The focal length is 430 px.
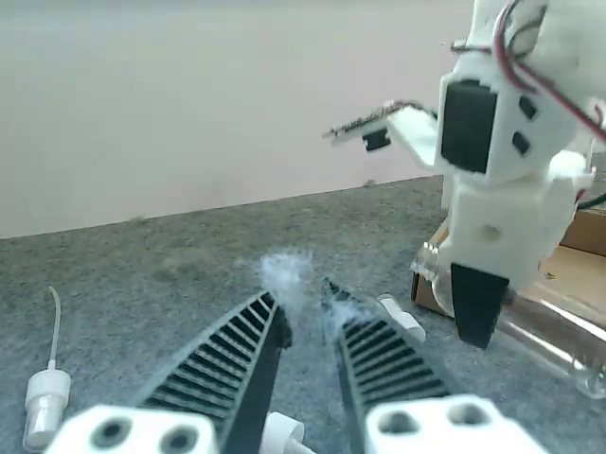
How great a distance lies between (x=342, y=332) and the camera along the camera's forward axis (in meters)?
0.107

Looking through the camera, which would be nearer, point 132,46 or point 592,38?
point 592,38

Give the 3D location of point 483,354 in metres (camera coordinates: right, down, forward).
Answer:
(0.120, 0.085, 0.285)

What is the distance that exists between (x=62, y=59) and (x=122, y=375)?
0.284 metres

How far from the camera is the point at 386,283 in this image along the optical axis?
0.354 m

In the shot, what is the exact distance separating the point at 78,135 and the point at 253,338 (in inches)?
15.16

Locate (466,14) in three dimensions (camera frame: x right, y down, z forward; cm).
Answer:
(17.1, -22.0, 44.7)

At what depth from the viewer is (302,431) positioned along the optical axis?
23.3 centimetres

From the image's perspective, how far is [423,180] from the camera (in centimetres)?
52.9

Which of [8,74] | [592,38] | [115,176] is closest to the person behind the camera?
[592,38]

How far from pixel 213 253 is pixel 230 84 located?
6.68 inches

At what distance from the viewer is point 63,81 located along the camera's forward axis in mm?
390

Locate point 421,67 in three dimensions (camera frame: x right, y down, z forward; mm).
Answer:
(130, -172, 465)

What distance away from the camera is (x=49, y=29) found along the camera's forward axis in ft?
1.215

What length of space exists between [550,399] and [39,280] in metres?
0.397

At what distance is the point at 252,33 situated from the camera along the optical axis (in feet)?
1.351

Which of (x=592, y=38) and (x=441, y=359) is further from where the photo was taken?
(x=441, y=359)

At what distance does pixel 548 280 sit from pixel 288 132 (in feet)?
0.935

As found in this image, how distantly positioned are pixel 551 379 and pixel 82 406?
287 millimetres

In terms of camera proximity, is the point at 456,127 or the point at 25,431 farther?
the point at 25,431

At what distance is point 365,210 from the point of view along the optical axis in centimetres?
46.7

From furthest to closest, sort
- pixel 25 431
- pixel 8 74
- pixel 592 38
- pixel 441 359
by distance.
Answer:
pixel 8 74 → pixel 441 359 → pixel 25 431 → pixel 592 38

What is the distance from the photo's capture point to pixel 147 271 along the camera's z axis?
14.91 inches
